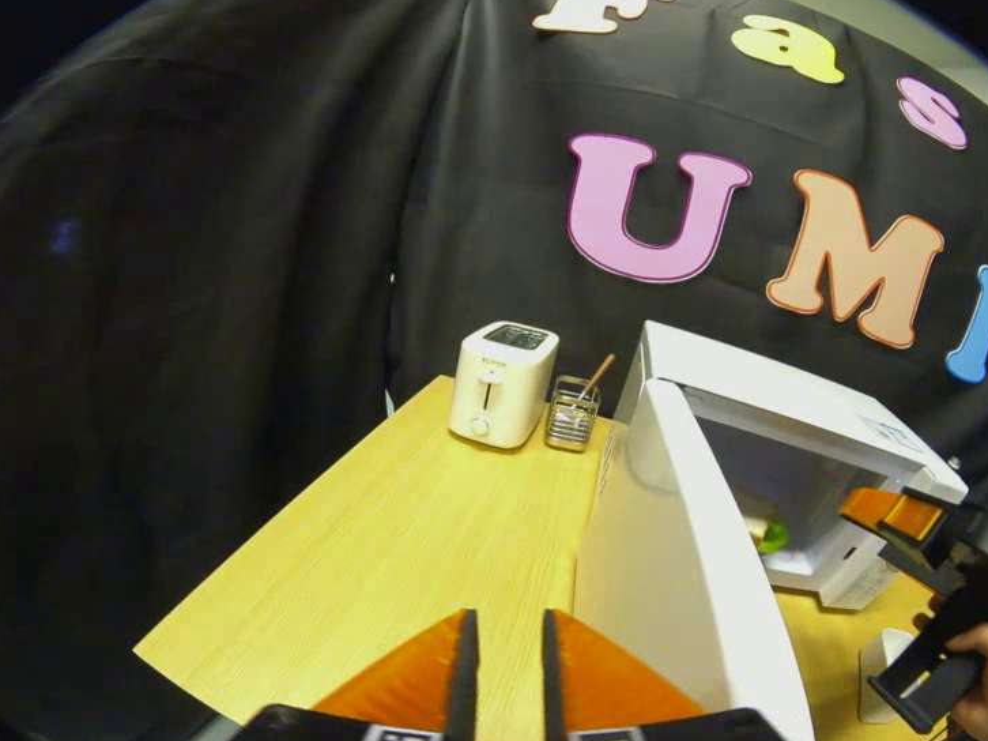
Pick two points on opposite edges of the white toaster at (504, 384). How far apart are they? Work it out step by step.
True span ≈ 13.3 cm
Edge pixels: (456, 374), (545, 393)
Span in the image = √((545 - 456)² + (393 - 374)²) = 91 px
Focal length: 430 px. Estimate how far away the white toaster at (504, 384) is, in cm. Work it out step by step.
Distance from the camera = focal length × true span / span in the image = 430 × 13.3 / 91 = 62.8 cm
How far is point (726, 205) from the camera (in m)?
0.604
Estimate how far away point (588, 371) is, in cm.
84.1
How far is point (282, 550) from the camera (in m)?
0.380
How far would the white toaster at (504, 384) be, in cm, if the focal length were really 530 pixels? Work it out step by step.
Distance from the camera = focal length × true span / span in the image = 530 × 13.3 / 91 = 77.5 cm
